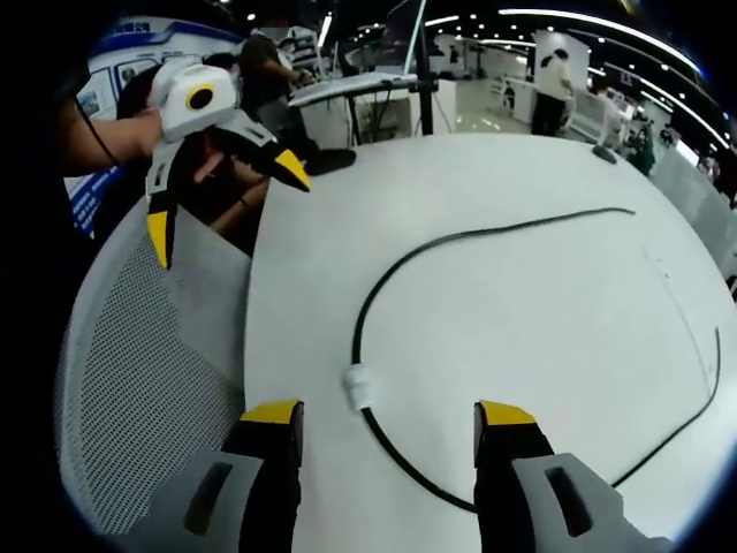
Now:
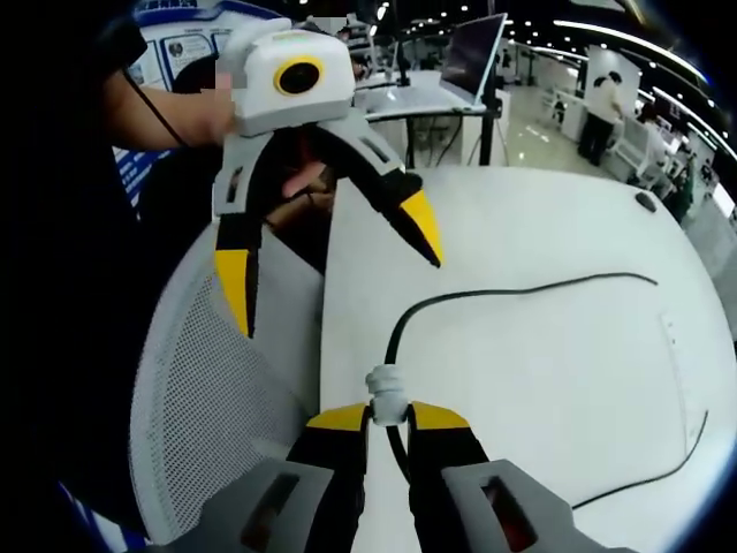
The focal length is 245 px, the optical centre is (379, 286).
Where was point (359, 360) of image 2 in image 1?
[287, 335]
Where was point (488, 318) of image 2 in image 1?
[439, 268]
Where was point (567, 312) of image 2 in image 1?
[536, 253]
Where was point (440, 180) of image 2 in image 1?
[378, 152]
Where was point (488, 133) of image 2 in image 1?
[428, 109]
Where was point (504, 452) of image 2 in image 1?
hidden
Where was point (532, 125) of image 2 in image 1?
[484, 114]
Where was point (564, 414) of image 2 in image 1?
[563, 368]
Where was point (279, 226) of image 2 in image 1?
[224, 230]
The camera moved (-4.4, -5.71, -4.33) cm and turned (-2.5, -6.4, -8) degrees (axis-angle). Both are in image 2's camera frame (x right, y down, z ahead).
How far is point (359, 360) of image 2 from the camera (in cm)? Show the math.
In image 1: (287, 335)
Lens distortion: small
Without the rotation = (287, 335) rotated by (2.5, 6.4, 8) degrees = (313, 312)
Disparity in y = 312 - 360 = -48 px
Pixels from centre = 312 - 286 = 26 px
Depth = (focal length * move down - pixels from centre * move ahead) / disparity = (245 * (-5.71) - 26 * (-4.33)) / (-48) = (-1398.95 - (-112.58)) / (-48) = -1286.37 / (-48) = 26.8 cm
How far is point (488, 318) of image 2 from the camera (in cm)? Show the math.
In image 1: (439, 268)
Lens distortion: too large to triangulate
Depth: about 27.6 cm
